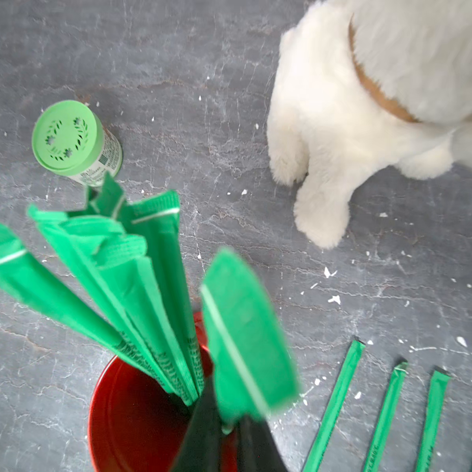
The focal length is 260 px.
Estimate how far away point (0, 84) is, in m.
0.331
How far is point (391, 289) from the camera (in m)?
0.246
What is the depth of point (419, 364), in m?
0.235
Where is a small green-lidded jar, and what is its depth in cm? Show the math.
Location: (77, 150)
Edge pixels: (49, 169), (101, 124)
Span in the image = sqrt((101 - 49)^2 + (169 - 124)^2) = 69 px
True span ≈ 6.3 cm
Depth = focal length * true span / span in the image = 260 * 6.3 / 69 = 23.7 cm
